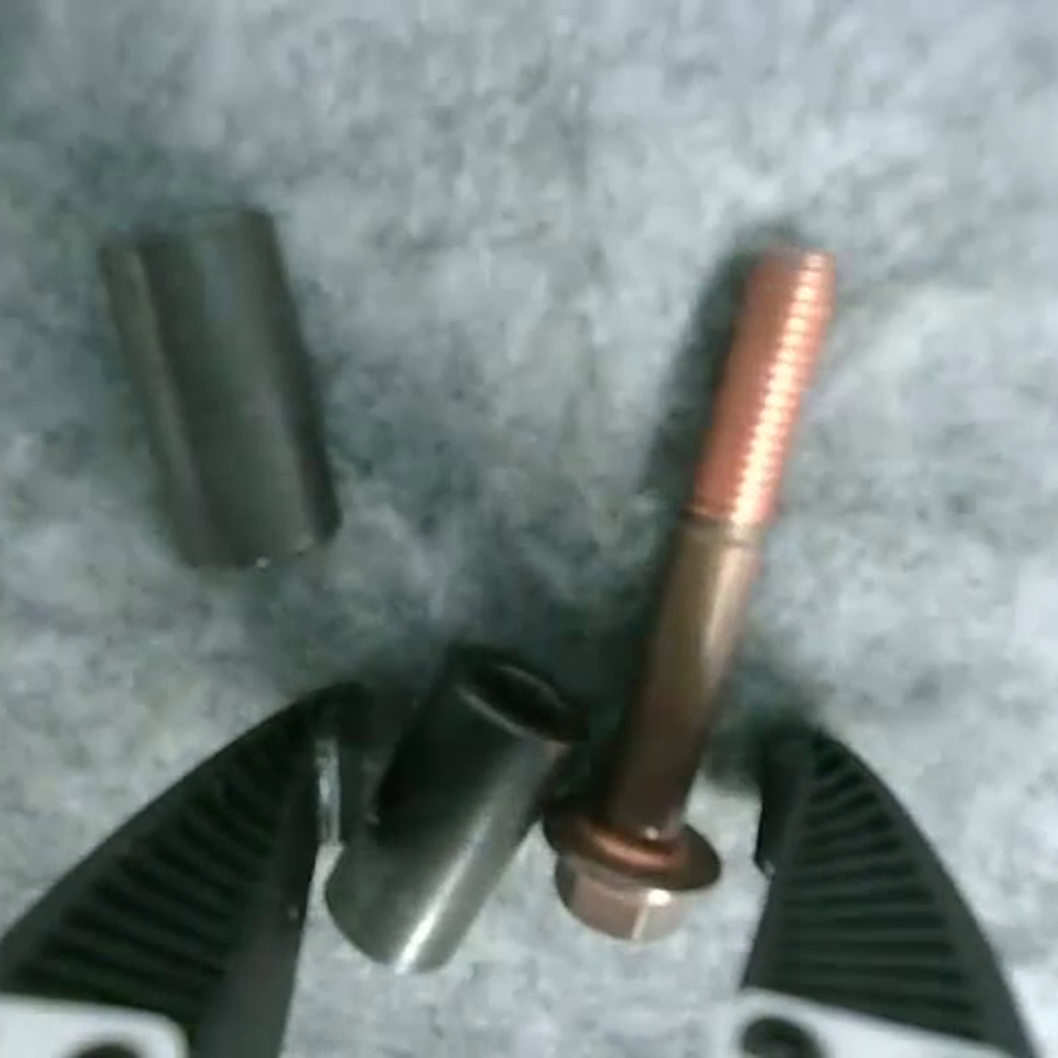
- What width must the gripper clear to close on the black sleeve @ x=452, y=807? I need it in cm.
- ~1.8cm
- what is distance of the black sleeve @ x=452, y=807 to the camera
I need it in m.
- ~0.117m
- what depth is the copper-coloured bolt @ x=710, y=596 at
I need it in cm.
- ~11.3cm
